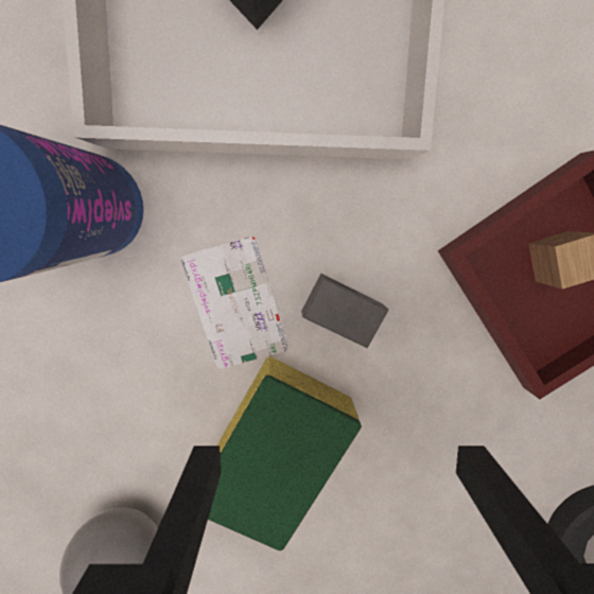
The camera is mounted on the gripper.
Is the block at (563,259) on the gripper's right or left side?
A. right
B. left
A
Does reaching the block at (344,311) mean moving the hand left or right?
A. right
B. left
A
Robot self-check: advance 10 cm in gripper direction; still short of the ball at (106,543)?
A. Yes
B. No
B
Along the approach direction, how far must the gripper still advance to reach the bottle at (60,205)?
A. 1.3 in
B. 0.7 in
A
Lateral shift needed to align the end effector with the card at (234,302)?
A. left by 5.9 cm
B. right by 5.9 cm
A
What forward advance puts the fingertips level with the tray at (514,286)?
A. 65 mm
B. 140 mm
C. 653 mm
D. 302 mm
B
